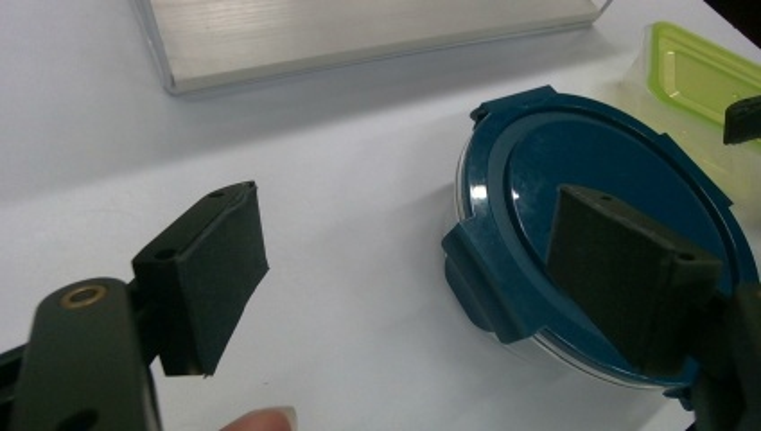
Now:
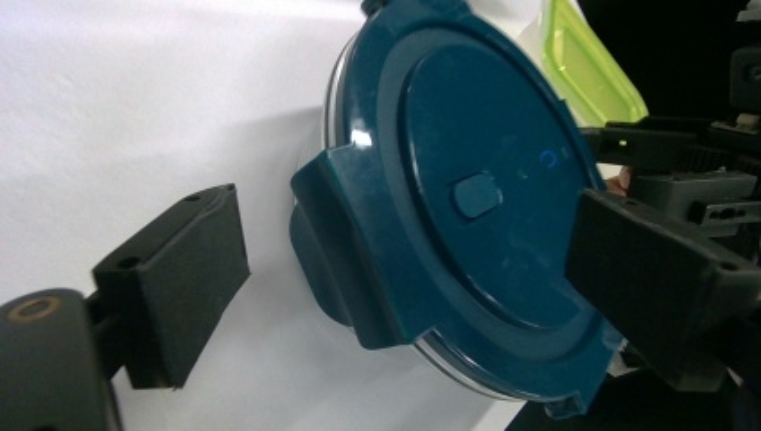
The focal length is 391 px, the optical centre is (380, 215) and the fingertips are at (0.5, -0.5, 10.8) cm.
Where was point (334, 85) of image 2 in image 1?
[459, 175]
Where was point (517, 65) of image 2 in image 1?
[608, 120]
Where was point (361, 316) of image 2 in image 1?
[498, 323]
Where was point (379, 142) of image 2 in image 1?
[495, 210]
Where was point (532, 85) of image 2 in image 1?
[624, 131]
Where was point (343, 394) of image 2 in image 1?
[504, 394]
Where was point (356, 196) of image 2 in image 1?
[481, 247]
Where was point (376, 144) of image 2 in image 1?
[492, 212]
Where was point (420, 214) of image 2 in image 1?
[528, 252]
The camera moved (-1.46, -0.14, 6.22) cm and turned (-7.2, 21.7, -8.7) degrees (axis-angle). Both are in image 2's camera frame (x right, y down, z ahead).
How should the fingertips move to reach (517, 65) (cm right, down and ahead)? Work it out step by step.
In image 1: (608, 120)
Lens distortion: small
With the camera's turn undone = (608, 120) rotated by (7.2, -21.7, 8.7) degrees = (457, 104)
Disparity in x = 457 - 517 = -60 px
Pixels from centre = 457 - 380 = 77 px
Depth = (focal length * move right - pixels from centre * move ahead) / disparity = (391 * (-1.46) - 77 * 6.22) / (-60) = (-570.86 - 478.94) / (-60) = -1049.8 / (-60) = 17.5 cm
Right of the camera = (x - centre x) * depth / focal length = (517 - 380) * 17.5 / 391 = 6.1 cm
Down from the camera = (y - centre y) * depth / focal length = (65 - 215) * 17.5 / 391 = -6.7 cm
From the fingertips = (right, down, depth) - fingertips = (6.1, -6.7, 17.5) - (0.5, -0.5, 10.8) = (5.6, -6.2, 6.7) cm
Between the fingers? no
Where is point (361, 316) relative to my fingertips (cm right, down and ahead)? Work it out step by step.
In image 1: (498, 323)
Lens distortion: small
With the camera's turn undone = (498, 323) rotated by (7.2, -21.7, 8.7) degrees = (333, 273)
Disparity in y = 273 - 316 = -43 px
Pixels from centre = 273 - 215 = 58 px
Depth = (focal length * move down - pixels from centre * move ahead) / disparity = (391 * (-0.14) - 58 * 6.22) / (-43) = (-54.74 - 360.76) / (-43) = -415.5 / (-43) = 9.7 cm
Right of the camera = (x - centre x) * depth / focal length = (361 - 380) * 9.7 / 391 = -0.5 cm
Down from the camera = (y - centre y) * depth / focal length = (316 - 215) * 9.7 / 391 = 2.5 cm
From the fingertips = (right, down, depth) - fingertips = (-0.5, 2.5, 9.7) - (0.5, -0.5, 10.8) = (-1.0, 3.0, -1.1) cm
Between the fingers? no
